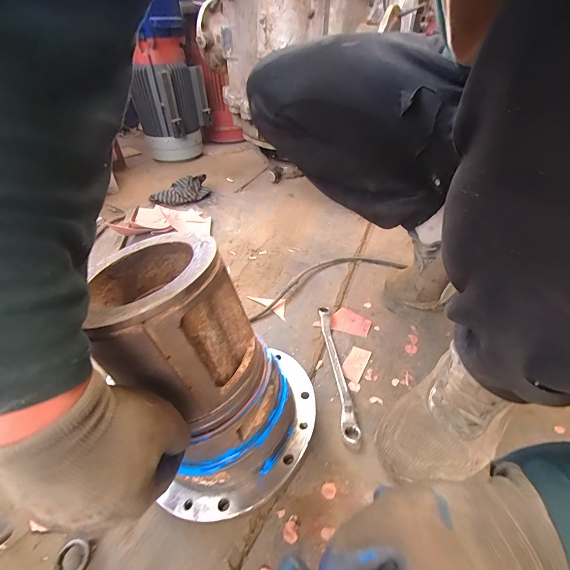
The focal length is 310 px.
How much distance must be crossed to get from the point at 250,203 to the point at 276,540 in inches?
35.15

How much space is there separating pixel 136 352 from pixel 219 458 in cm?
16.8

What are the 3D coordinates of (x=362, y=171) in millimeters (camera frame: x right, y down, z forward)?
(137, -200, 544)

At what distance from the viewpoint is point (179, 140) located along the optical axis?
4.195ft

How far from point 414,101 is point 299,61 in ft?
0.701

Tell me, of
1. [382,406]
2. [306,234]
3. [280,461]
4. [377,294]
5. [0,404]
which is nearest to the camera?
[0,404]

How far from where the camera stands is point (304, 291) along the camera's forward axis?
0.680 m

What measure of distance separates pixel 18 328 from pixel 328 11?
3.366 ft

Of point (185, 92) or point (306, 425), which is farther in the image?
point (185, 92)

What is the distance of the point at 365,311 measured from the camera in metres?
0.623

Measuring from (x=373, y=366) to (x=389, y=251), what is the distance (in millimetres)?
360

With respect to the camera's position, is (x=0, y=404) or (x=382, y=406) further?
(x=382, y=406)

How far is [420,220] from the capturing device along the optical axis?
54.1cm

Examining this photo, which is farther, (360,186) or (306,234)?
(306,234)

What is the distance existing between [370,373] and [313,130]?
0.423 meters

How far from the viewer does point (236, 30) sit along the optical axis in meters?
0.932

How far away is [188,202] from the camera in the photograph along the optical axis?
3.396 ft

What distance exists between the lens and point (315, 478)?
15.77 inches

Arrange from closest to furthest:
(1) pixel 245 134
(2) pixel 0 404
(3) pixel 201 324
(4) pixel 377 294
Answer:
(2) pixel 0 404
(3) pixel 201 324
(4) pixel 377 294
(1) pixel 245 134

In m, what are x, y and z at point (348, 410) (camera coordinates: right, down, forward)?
(0.092, 0.181, 0.447)

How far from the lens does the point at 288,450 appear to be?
14.81 inches

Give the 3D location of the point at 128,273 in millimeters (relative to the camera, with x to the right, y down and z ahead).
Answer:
(-171, -13, 336)

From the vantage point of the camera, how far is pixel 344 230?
0.869 m
